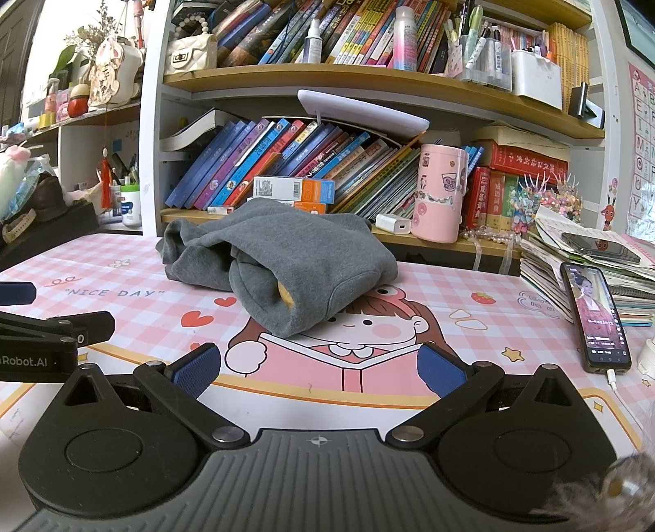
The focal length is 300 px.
Along the viewing direction, how far away is the spot at pixel x=301, y=405? Measure in centimetres. Answer: 19.3
Determine the distance from the spot at pixel x=301, y=405 to the spot at pixel x=238, y=41. Measure in centimetres. Answer: 64.2
Can you see whether the spot at pixel x=568, y=327 or the spot at pixel x=238, y=41 is farther from the camera? Answer: spot at pixel x=238, y=41
Judge whether the spot at pixel x=461, y=118 lies more than 100 centimetres away from the camera. Answer: Nope.
how far is the spot at pixel x=568, y=327 from the spot at pixel x=538, y=375 in real life
Measure in centimetres. Answer: 35.2
